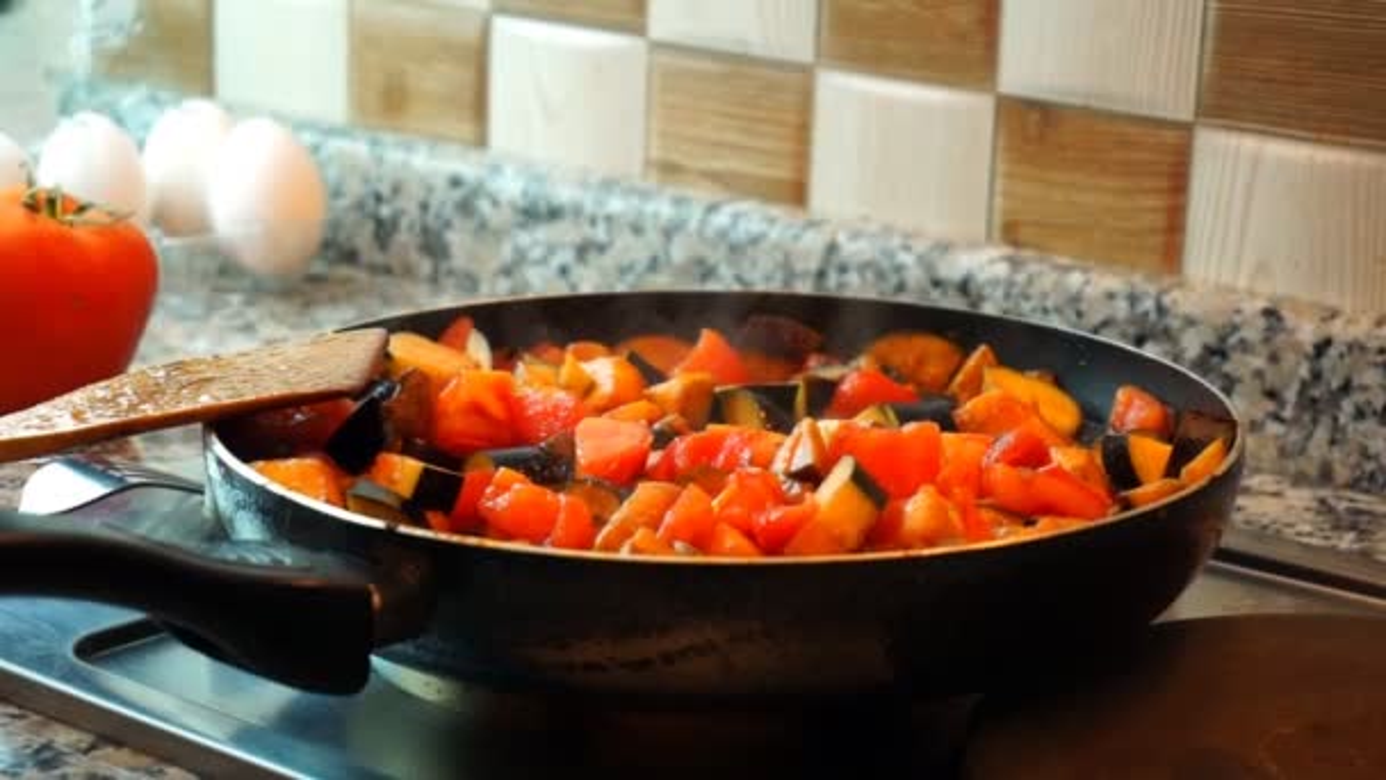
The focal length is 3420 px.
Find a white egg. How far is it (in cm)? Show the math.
Location: (267, 199)
Edges: (251, 119), (281, 274)
Apparent size = √((281 − 251)² + (274 − 119)²) = 158 px
True size ≈ 5.8 cm
Distance = focal length × true size ÷ apparent size = 3420 × 5.8 ÷ 158 = 125.5 cm
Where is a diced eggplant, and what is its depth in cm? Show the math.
Location: (530, 459)
Edges: (463, 464), (573, 459)
Apparent size = √((573 − 463)² + (464 − 459)²) = 110 px
True size ≈ 2.9 cm
Distance = focal length × true size ÷ apparent size = 3420 × 2.9 ÷ 110 = 90.2 cm
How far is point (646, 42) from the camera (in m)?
1.229
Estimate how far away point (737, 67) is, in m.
1.205
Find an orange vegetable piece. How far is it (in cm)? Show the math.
Location: (917, 359)
Edges: (867, 347), (956, 368)
Apparent size = √((956 − 867)² + (368 − 347)²) = 91 px
True size ≈ 2.7 cm
Distance = focal length × true size ÷ apparent size = 3420 × 2.7 ÷ 91 = 101.5 cm
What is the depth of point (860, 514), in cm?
84.0
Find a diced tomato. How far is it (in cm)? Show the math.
Location: (892, 455)
Edges: (833, 441), (938, 464)
Apparent size = √((938 − 833)² + (464 − 441)²) = 107 px
True size ≈ 2.8 cm
Distance = focal length × true size ÷ apparent size = 3420 × 2.8 ÷ 107 = 89.5 cm
